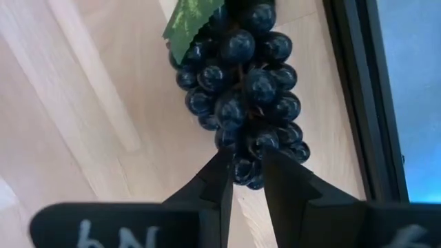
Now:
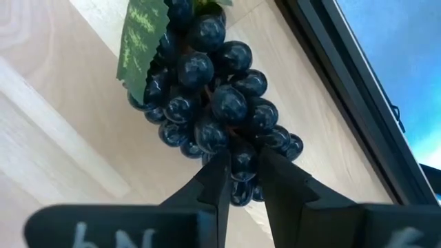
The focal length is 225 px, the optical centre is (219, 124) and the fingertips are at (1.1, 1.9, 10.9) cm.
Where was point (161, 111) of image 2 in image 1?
[194, 76]
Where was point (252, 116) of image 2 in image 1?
[276, 104]
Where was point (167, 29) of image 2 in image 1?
[224, 2]
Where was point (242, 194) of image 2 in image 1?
[244, 176]
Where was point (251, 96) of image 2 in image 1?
[279, 87]
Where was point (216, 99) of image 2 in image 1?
[249, 79]
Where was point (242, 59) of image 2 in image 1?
[282, 51]
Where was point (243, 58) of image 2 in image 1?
[283, 51]
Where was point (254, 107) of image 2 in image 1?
[280, 98]
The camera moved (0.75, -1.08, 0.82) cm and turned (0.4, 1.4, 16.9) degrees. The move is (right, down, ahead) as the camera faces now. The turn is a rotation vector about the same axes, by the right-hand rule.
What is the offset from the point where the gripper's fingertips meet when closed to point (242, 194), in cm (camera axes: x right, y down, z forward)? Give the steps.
Same point in image 1: (244, 176)
Lens distortion: small
Without the rotation = (244, 176) rotated by (-0.4, -1.4, -16.9) degrees = (253, 169)
Parallax in y = 169 − 194 = -25 px
Pixels from centre = 169 − 124 = 45 px
Depth = (focal length × move down − pixels from centre × move ahead) ÷ parallax = (225 × (-1.08) − 45 × 0.82) ÷ (-25) = (-243 − 36.9) ÷ (-25) = -279.9 ÷ (-25) = 11.2 cm
Right of the camera = (x − centre x) × depth ÷ focal length = (242 − 219) × 11.2 ÷ 225 = 1.1 cm
Down from the camera = (y − centre y) × depth ÷ focal length = (194 − 124) × 11.2 ÷ 225 = 3.5 cm
From the fingertips = (right, down, depth) − fingertips = (1.1, 3.5, 11.2) − (1.1, 1.9, 10.9) = (0.0, 1.6, 0.3) cm
Is that point where the fingertips would close? maybe
